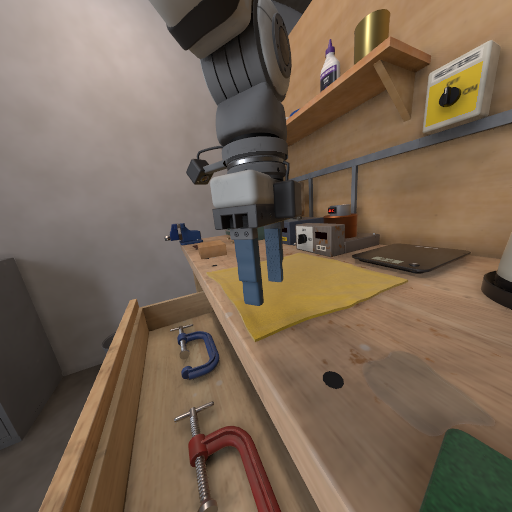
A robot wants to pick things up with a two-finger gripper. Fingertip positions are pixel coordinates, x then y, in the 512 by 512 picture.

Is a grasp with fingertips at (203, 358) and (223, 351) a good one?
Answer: Yes

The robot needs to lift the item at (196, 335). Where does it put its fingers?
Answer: [[178, 361], [217, 345]]

